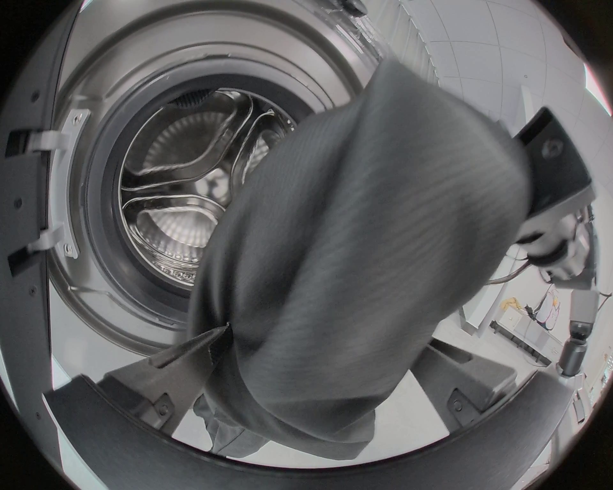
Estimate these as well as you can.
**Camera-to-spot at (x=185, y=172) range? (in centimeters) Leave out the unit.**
30.7

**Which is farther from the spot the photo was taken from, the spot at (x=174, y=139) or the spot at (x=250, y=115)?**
spot at (x=250, y=115)

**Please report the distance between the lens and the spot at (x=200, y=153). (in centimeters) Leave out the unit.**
31.1

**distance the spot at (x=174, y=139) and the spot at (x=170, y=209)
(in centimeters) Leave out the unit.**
16.4

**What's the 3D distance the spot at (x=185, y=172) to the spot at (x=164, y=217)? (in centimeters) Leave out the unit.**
12.3

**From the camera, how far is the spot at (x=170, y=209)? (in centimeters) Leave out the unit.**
32.6

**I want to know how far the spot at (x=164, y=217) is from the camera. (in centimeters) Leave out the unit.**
32.3

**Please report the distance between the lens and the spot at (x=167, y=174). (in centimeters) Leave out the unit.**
28.7

